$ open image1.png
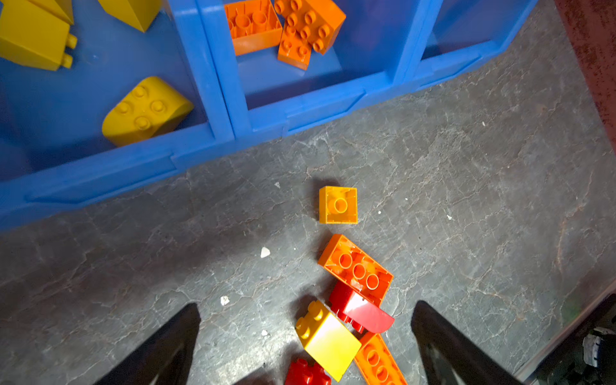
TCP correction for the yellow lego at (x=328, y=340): 2 centimetres to the right, 9 centimetres down
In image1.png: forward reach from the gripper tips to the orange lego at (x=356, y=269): 9 centimetres
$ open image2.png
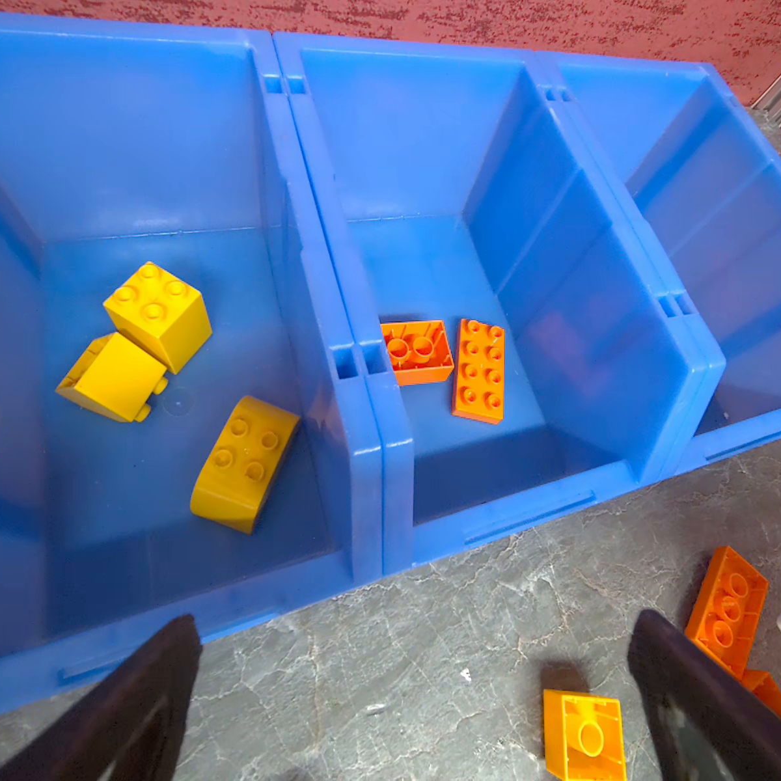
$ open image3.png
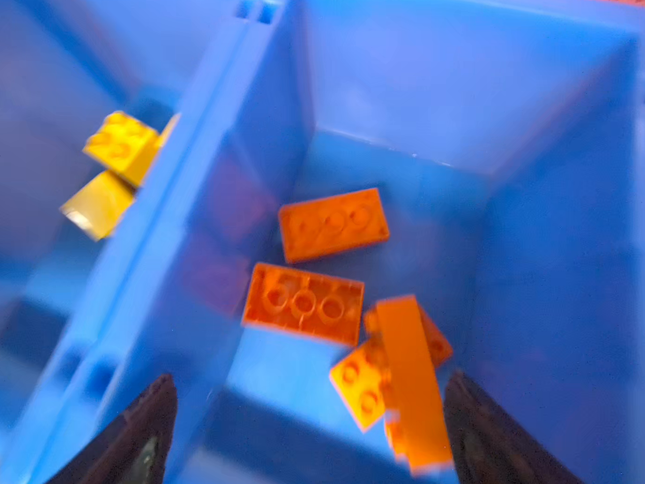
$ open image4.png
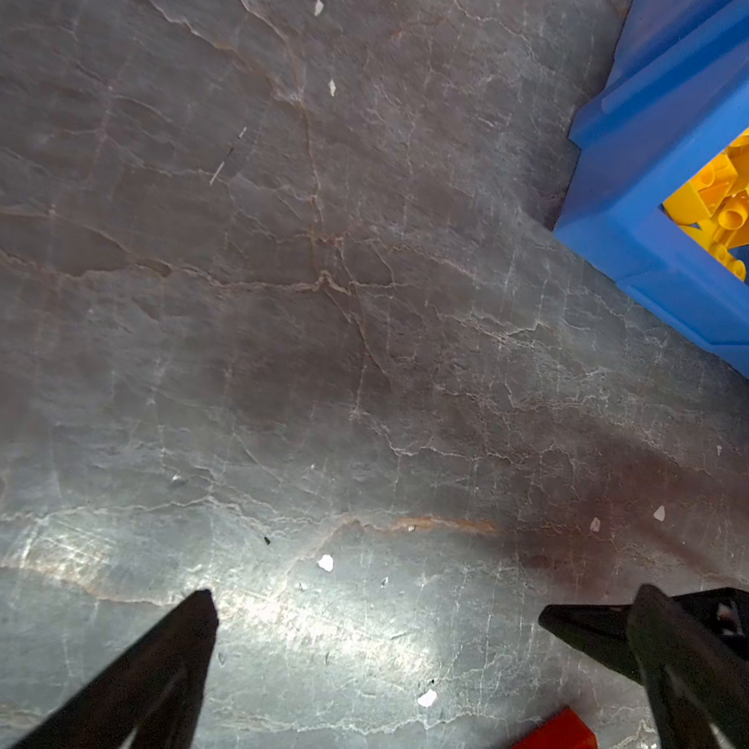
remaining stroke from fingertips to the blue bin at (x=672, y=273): 11 centimetres
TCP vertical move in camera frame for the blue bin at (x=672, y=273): up
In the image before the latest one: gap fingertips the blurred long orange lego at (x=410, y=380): 7 centimetres
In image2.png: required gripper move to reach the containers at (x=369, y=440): 1 centimetre to the left, 1 centimetre up, 6 centimetres forward
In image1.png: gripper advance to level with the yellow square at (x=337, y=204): 12 centimetres
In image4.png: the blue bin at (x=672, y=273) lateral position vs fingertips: 11 centimetres to the right
